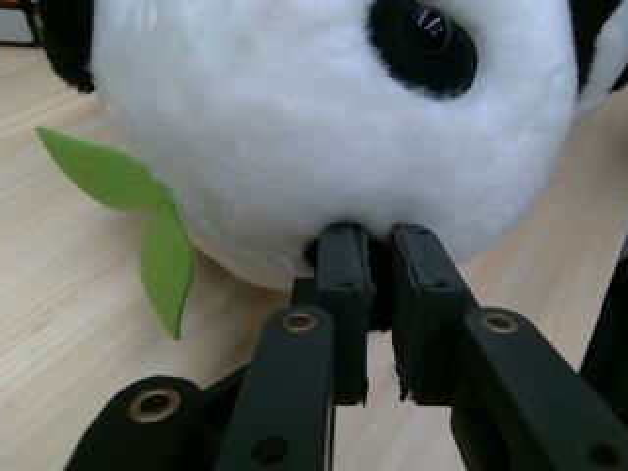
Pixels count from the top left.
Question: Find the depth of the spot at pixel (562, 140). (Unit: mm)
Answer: 115 millimeters or so.

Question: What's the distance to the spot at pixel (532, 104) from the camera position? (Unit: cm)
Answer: Around 9.7 centimeters.

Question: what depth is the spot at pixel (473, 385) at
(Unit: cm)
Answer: I'd estimate 6.9 centimeters.

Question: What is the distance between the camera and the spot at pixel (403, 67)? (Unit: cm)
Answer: 8.8 centimeters, roughly.

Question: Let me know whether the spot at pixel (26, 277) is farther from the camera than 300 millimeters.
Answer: No

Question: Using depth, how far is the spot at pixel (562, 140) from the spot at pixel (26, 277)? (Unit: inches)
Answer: roughly 6.6 inches

